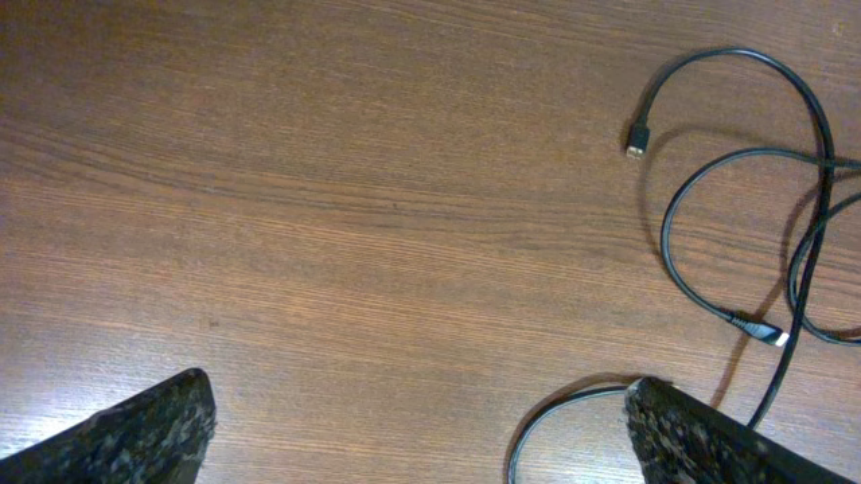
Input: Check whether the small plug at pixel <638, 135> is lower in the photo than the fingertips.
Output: No.
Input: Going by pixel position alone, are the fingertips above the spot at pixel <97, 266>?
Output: No.
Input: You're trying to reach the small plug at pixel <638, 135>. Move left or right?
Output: Right.
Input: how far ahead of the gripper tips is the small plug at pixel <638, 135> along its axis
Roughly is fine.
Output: 0.28m.
